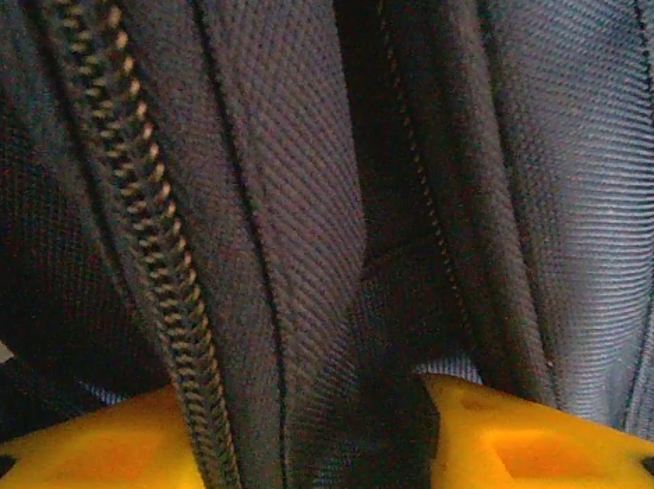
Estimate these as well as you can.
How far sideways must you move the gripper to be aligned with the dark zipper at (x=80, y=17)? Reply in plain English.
Should be 2.3 cm to the left.

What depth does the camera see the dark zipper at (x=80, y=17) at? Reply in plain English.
Its depth is about 4.9 cm.

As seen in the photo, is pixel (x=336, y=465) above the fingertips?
No.

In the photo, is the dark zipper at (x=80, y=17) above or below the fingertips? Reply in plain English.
The dark zipper at (x=80, y=17) appears above the fingertips in the photo.

